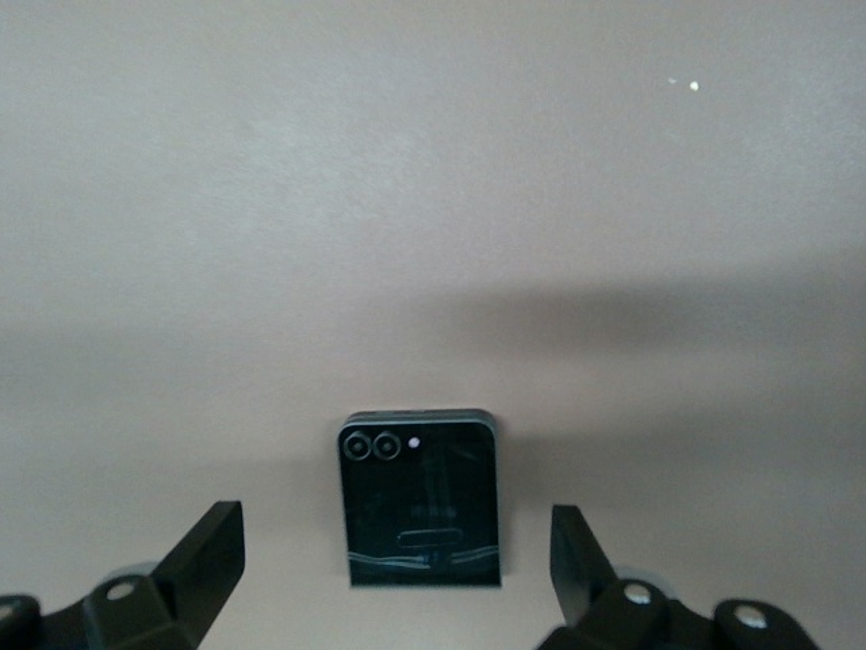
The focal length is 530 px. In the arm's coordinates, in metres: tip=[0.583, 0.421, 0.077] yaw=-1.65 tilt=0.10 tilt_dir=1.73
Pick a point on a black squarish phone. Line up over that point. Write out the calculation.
Black squarish phone: pixel (420, 499)
Going straight down, the gripper lands at: (424, 442)
Offset right in the image ≈ -0.003 m
Offset up in the image ≈ -0.026 m
Image right, in the arm's axes = (cos(yaw), sin(yaw)) = (cos(-1.65), sin(-1.65)) = (-0.079, -0.997)
Image up, in the arm's axes = (-sin(yaw), cos(yaw)) = (0.997, -0.079)
Move = offset right × image right + offset up × image up = -0.003 × (-0.079, -0.997) + (-0.026) × (0.997, -0.079) = (-0.026, 0.005) m
Goal = tip + move = (0.583, 0.421) + (-0.026, 0.005) = (0.557, 0.426) m
Length of the move = √((-0.026)² + 0.005²) = 0.026 m
Lined up to begin with (within 0.02 m)? 0.026 ≥ 0.02, so no
